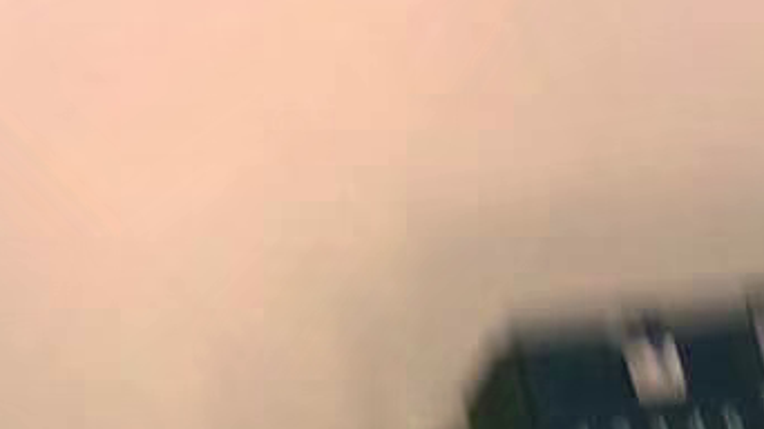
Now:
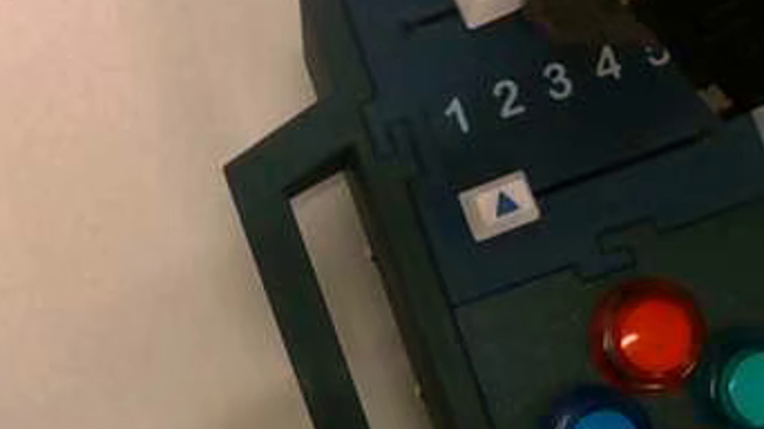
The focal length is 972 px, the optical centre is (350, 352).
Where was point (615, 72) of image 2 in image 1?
[701, 428]
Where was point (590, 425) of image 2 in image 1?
out of view
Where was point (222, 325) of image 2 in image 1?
out of view
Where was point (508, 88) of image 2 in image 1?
out of view
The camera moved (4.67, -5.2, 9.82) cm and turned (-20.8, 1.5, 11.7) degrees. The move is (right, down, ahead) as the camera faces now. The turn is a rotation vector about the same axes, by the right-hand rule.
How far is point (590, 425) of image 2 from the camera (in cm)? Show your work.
Same point in image 1: out of view, so can't triangulate
Depth by eye ≈ 26.6 cm
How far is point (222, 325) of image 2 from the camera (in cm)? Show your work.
Same point in image 1: out of view, so can't triangulate
Depth by eye ≈ 35.7 cm
